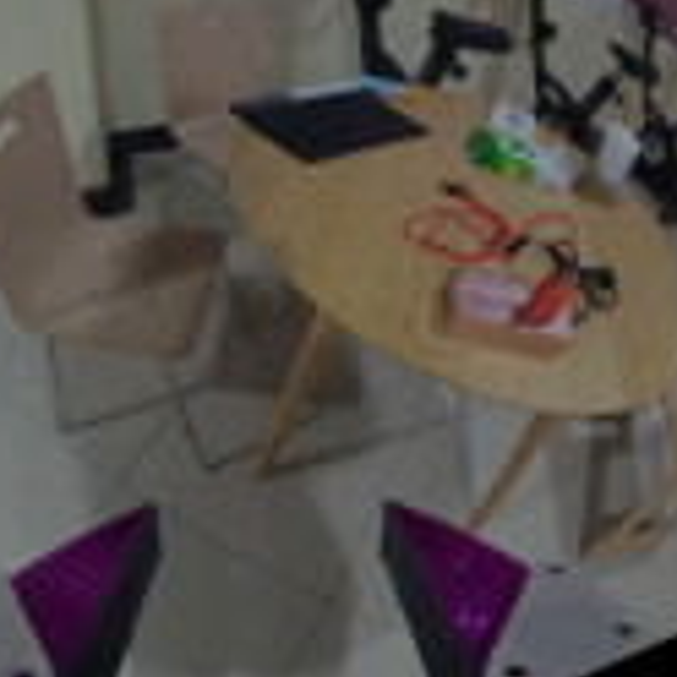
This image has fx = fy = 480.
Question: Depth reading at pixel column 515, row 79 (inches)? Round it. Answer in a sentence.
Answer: Along the camera's viewing axis, pixel column 515, row 79 is 103 in out.

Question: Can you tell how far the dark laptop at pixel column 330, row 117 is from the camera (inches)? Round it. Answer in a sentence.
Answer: The z-distance from the camera to the dark laptop at pixel column 330, row 117 is 33 in.

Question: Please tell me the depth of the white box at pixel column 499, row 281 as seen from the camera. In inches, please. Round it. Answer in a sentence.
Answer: As far as I can tell, the white box at pixel column 499, row 281 is 22 in from the camera.

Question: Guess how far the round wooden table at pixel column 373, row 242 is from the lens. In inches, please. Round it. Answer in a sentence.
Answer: From the lens, the round wooden table at pixel column 373, row 242 is about 24 in away.

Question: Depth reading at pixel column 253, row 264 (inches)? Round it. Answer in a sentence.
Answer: Relative to the camera, pixel column 253, row 264 sits at a depth of 66 in.

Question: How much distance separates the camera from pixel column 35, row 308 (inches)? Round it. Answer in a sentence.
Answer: Measured from the camera, pixel column 35, row 308 is 34 in away.

